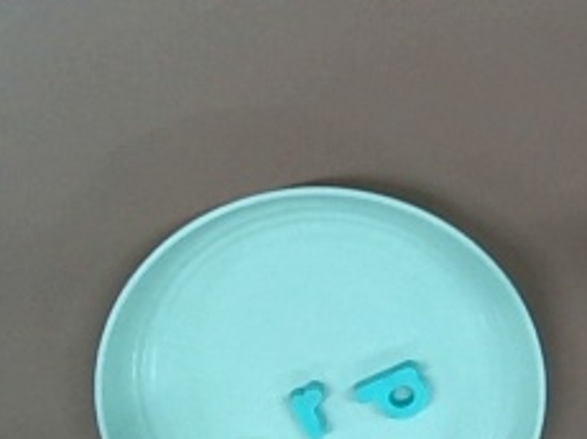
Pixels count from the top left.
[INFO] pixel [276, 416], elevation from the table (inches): 0
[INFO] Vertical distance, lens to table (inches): 17
